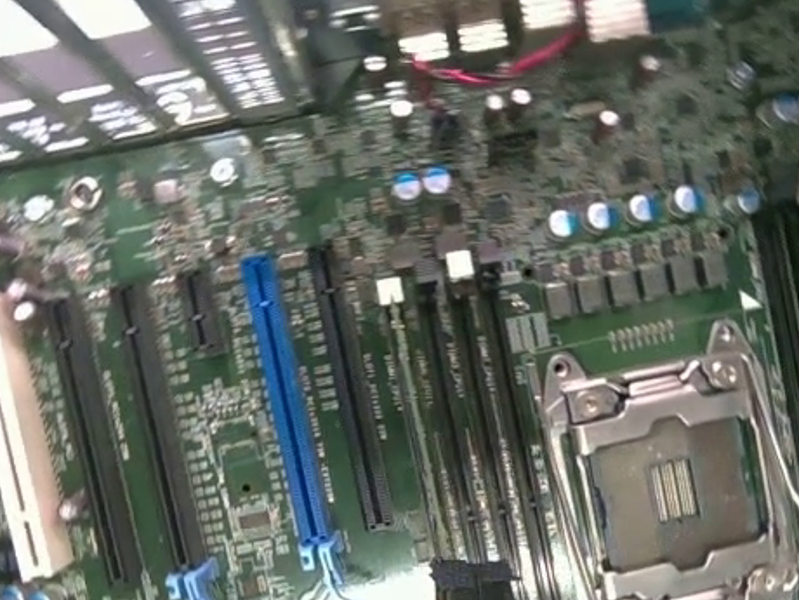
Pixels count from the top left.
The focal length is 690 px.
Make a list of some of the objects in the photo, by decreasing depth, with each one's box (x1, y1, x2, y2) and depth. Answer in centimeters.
black memory slot: [389, 306, 457, 558], 22.3 cm
black memory slot: [417, 282, 488, 562], 22.2 cm
black memory slot: [450, 292, 519, 572], 21.8 cm
black memory slot: [111, 285, 207, 567], 21.2 cm
black memory slot: [307, 245, 394, 532], 21.2 cm
black memory slot: [43, 299, 142, 584], 21.1 cm
blue expansion slot: [241, 254, 342, 597], 20.9 cm
black expansion slot: [175, 270, 226, 355], 20.8 cm

